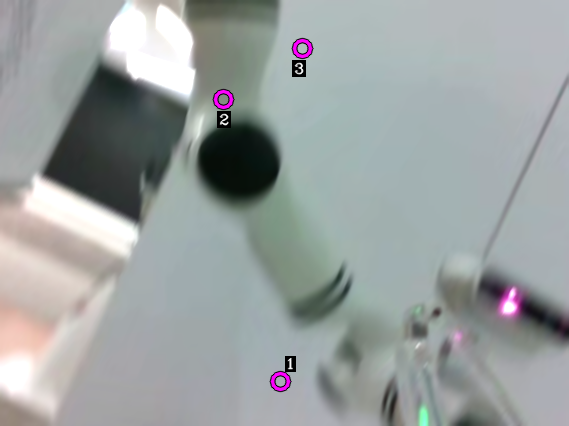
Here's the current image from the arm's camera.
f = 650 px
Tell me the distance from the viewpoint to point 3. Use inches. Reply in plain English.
Seen from the camera, point 3 lies at a depth of 32.2 inches.
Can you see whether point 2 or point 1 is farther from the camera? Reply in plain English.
Of point 2 and point 1, the one with the larger depth is point 1.
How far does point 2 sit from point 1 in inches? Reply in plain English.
The real-world distance between point 1 and point 2 is approximately 16.5 inches.
